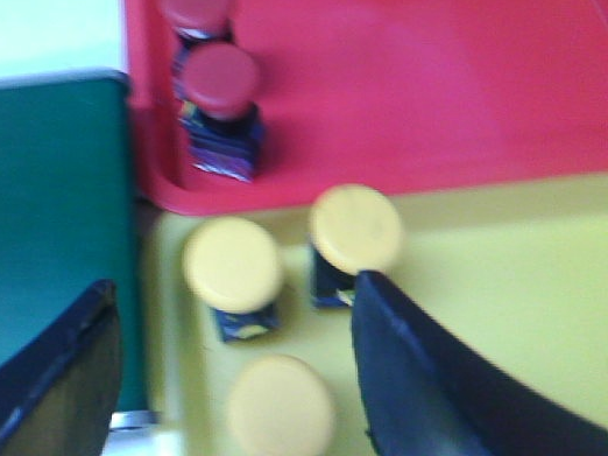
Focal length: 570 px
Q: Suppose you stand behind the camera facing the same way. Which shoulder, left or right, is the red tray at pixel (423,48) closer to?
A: right
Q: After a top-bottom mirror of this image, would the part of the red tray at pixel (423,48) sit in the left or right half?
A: right
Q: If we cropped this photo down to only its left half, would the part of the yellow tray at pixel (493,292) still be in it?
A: no
